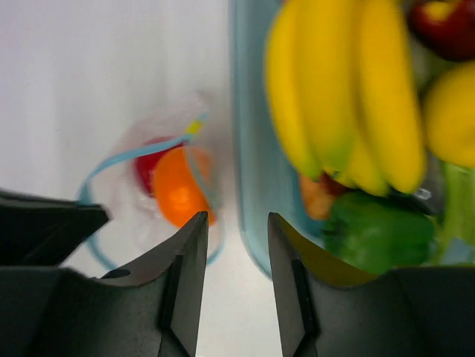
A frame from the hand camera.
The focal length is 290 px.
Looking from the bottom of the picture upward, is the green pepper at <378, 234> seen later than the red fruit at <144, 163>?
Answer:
no
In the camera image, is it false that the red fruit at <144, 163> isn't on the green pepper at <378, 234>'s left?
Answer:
yes
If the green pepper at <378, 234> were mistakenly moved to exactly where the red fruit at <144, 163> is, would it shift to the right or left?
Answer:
left
